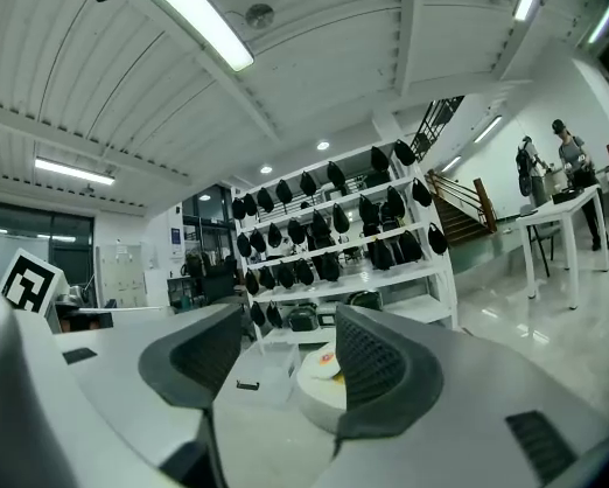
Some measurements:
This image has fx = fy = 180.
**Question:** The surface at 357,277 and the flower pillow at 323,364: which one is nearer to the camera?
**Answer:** flower pillow at 323,364

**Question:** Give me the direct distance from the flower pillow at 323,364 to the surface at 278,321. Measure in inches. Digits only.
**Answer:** 29.7

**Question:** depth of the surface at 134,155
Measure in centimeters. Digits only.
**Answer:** 175.3

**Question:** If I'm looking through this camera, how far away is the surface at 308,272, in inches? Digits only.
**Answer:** 64.7

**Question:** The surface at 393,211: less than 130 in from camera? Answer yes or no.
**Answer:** yes

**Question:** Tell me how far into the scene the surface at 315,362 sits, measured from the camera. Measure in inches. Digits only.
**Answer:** 45.4

